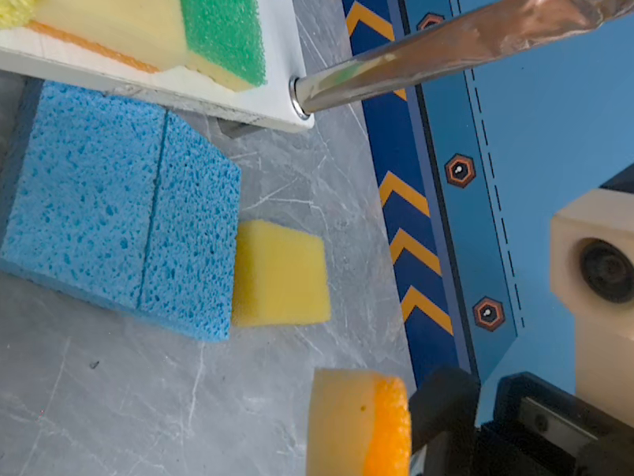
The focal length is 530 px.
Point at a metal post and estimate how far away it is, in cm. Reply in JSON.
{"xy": [568, 6], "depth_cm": 32.1}
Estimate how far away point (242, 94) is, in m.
0.321
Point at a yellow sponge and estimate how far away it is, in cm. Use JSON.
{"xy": [278, 256], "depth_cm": 40.4}
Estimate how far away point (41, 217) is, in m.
0.236
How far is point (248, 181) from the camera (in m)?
0.434
